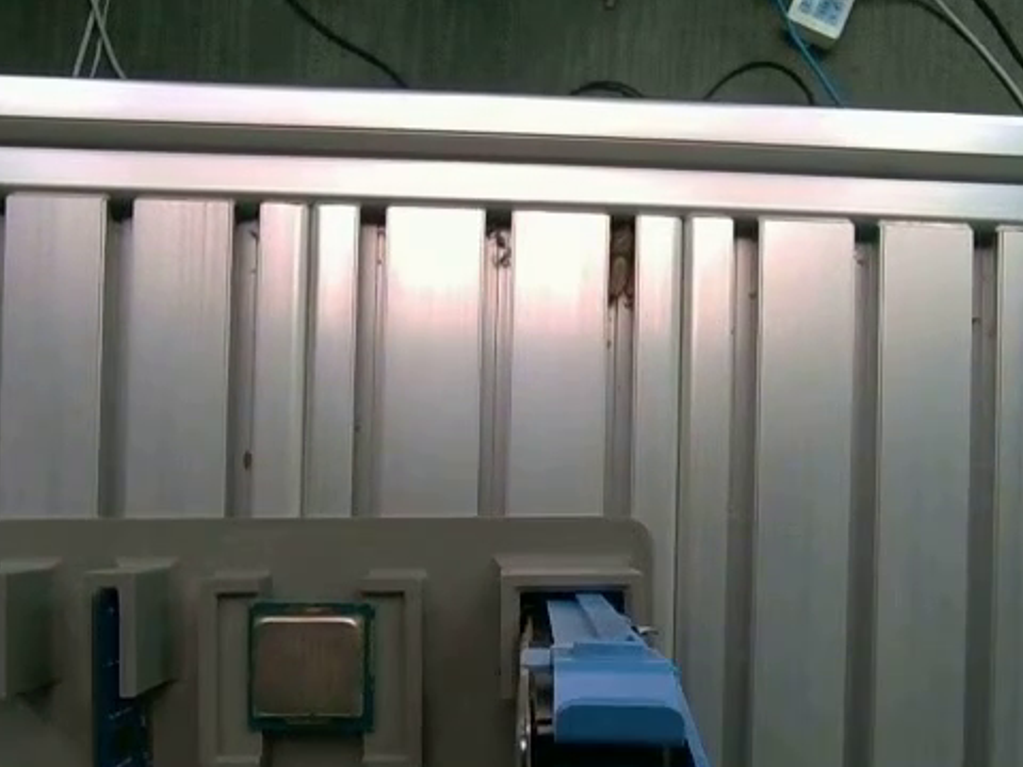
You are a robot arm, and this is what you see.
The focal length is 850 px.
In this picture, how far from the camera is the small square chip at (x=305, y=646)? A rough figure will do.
0.25 m.
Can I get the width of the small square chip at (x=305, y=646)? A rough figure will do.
Probably around 0.03 m.
